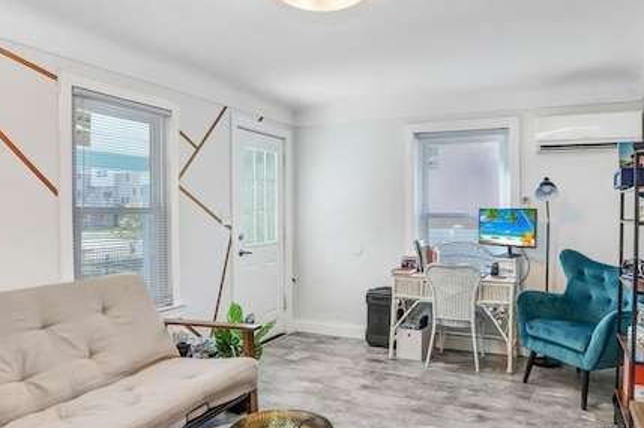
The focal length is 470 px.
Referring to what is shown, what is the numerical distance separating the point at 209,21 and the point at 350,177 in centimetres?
243

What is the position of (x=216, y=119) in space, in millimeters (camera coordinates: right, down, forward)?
(-857, -781, 3944)

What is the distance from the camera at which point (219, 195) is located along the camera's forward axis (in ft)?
13.0

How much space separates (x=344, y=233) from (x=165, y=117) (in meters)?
2.12

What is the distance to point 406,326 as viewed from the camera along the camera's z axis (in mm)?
4129

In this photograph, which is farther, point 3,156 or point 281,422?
point 3,156

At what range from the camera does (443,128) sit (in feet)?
14.3

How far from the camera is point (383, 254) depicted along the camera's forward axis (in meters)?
4.69

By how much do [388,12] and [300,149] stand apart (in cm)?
265

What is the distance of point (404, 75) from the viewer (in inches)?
146

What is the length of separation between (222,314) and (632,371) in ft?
9.60

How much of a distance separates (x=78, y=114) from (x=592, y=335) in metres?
3.49

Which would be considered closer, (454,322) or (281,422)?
(281,422)

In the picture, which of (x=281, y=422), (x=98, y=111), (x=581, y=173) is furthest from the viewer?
(x=581, y=173)

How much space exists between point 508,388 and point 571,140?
2036mm

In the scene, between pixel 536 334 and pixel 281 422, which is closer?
pixel 281 422

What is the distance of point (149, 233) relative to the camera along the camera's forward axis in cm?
339

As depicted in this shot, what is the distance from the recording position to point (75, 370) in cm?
232

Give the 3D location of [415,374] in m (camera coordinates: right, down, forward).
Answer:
(0.74, 1.26, 3.69)

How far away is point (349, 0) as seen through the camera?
2.00m

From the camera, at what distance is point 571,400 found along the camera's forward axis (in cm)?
311

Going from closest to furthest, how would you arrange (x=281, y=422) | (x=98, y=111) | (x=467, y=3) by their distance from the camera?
(x=281, y=422)
(x=467, y=3)
(x=98, y=111)

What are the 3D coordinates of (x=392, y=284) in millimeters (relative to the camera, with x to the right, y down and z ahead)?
(649, 640, 4276)
